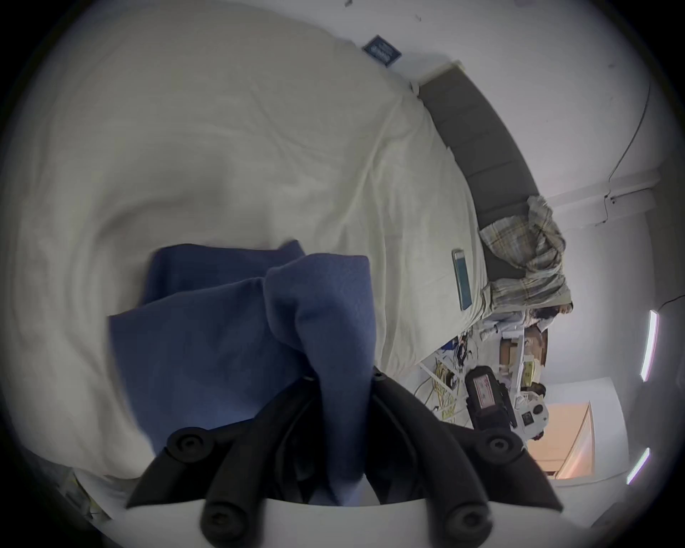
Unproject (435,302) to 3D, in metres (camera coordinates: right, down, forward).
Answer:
(0.191, 0.057, 0.390)

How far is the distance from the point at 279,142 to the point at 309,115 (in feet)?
0.309

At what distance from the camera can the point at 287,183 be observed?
0.715 ft

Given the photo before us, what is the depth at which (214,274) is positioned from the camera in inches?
5.98

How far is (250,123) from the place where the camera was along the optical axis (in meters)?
0.192

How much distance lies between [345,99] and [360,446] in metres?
0.505

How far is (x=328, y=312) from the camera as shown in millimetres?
86

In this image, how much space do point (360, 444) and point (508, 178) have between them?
2.738ft

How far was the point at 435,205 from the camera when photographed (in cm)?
44.9

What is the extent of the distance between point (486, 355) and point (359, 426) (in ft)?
10.220

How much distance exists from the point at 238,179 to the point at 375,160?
247 millimetres

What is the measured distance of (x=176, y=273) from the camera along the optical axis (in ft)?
0.431

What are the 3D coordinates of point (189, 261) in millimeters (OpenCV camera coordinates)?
(-130, -11, 141)

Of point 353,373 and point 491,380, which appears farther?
point 491,380

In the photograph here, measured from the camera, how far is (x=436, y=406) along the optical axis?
1.342 m

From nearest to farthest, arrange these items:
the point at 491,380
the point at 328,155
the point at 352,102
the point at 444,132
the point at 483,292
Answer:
the point at 491,380, the point at 328,155, the point at 352,102, the point at 483,292, the point at 444,132

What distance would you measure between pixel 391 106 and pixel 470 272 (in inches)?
21.13

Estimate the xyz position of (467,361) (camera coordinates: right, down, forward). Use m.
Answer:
(1.313, 0.916, 1.764)

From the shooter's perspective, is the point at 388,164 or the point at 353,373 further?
the point at 388,164

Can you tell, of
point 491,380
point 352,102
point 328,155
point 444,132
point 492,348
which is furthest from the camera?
point 492,348

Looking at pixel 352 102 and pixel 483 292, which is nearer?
pixel 352 102

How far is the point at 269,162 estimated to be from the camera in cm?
20.6

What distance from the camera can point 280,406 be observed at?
0.064 m
